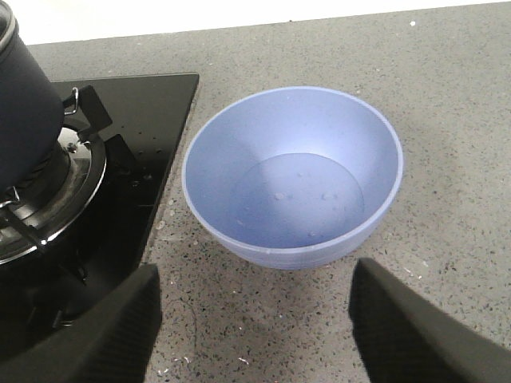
Seen from the wrist camera, the pot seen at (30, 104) is offset from the fingertips by 16.4 cm left.
As shown by the wrist cam, the gripper reaches the pot in aim by moving up.
Measured along the approach axis, the fingertips are short of the pot by 19.3 cm.
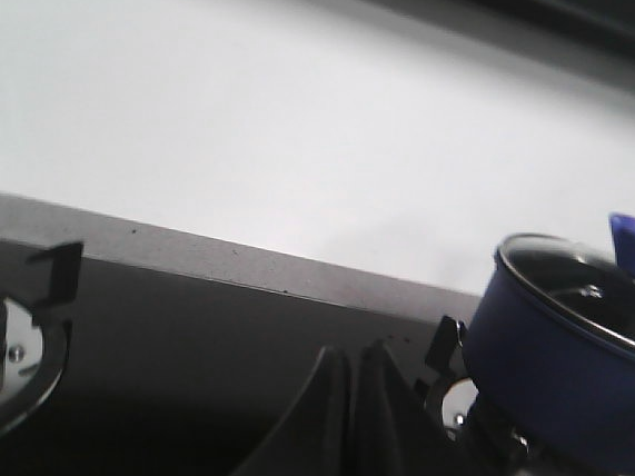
Seen from the wrist camera, the pot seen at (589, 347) is offset from the fingertips by 12.8 cm right.
Measured along the approach axis, the fingertips are short of the pot by 15.7 cm.
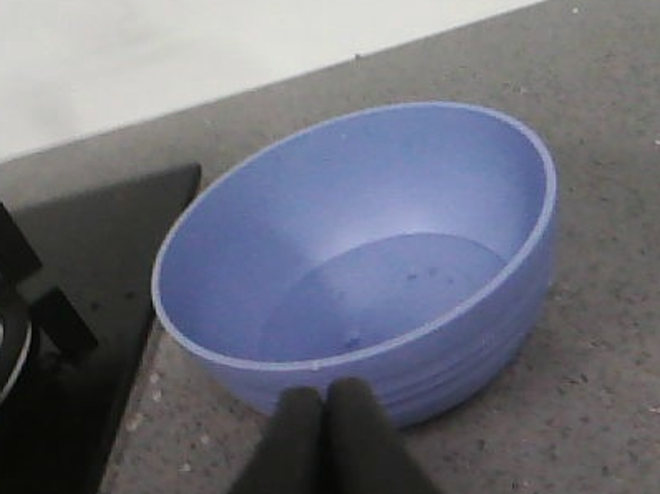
Seen from the wrist camera, the blue bowl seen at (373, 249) is offset from the fingertips by 2.3 cm right.
Measured along the approach axis, the fingertips are short of the blue bowl by 23.8 cm.
